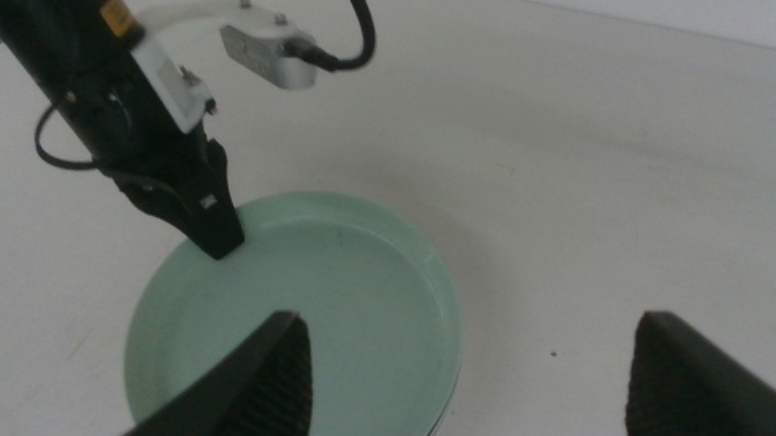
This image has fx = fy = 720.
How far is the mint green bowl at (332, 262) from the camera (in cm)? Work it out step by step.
Actual size ≈ 19.1 cm
Edges: (144, 290), (459, 347)
Apparent size = √((459 - 144)² + (347 - 290)²) = 320 px
Depth = focal length × actual size / apparent size = 720 × 19.1 / 320 = 43.0 cm
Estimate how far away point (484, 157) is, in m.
0.539
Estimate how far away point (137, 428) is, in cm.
8.1
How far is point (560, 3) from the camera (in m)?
0.673
